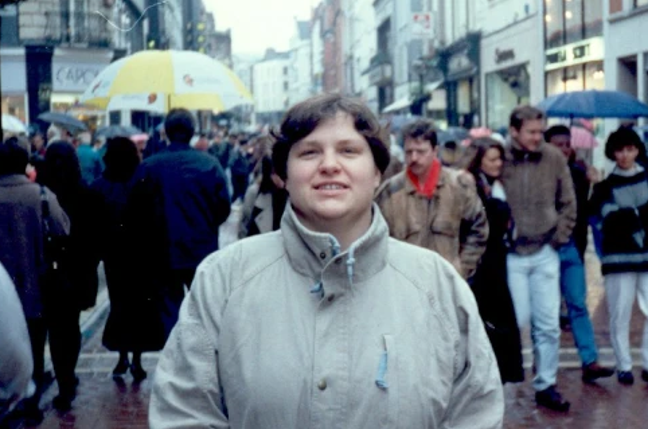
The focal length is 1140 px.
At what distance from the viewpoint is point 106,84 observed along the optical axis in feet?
36.4

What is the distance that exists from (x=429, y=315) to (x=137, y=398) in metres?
5.84

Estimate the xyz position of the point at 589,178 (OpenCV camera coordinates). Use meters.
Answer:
(2.20, -0.30, 9.34)

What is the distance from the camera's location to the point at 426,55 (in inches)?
1915

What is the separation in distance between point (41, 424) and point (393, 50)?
60.5 metres

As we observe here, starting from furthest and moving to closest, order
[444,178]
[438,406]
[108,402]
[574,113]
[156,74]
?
[574,113] > [156,74] > [108,402] > [444,178] > [438,406]

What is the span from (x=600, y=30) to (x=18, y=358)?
2549cm

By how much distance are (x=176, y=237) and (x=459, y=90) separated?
120 ft

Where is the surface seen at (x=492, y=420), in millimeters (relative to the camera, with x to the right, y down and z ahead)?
(400, 488, 2691)

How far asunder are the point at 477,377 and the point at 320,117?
719 millimetres

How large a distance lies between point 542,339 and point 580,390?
0.62 metres

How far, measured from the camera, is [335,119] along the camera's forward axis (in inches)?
107

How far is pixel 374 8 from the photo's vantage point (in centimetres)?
7556

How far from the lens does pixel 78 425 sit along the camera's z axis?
7.43 m

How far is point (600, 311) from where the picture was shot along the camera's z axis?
11395mm

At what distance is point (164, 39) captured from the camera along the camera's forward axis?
4813cm

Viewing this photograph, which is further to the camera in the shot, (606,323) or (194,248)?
(606,323)

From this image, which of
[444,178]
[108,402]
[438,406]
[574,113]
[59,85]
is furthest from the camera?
[59,85]

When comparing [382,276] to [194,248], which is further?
[194,248]

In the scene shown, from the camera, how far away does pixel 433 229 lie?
6.38 metres

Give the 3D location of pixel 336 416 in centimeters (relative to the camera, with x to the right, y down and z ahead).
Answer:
(3, 45, 253)

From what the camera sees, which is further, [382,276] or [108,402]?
[108,402]

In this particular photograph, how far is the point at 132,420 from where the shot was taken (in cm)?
753
